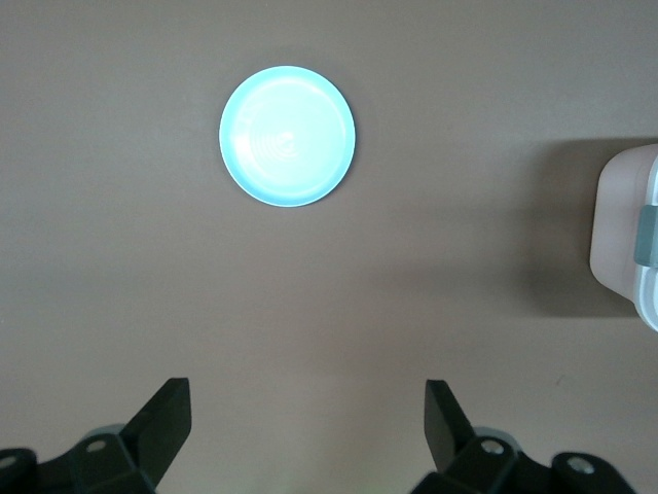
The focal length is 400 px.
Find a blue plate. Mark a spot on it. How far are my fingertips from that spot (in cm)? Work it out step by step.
Where the fingertips would meet: at (307, 402), depth ≈ 16.4 cm
Blue plate: at (286, 126), depth ≈ 54.7 cm
Forward = object depth − fingertip depth = 54.7 − 16.4 = 38.3 cm
Right of the fingertips ≈ -5.3 cm
Down from the fingertips ≈ -23.4 cm
Straight-line distance = √(forward² + right² + down²) = √(38.3² + (-5.3)² + (-23.4)²) = 45.2 cm
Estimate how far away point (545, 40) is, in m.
0.521
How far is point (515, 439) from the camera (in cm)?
63.6
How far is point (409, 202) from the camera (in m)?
0.568
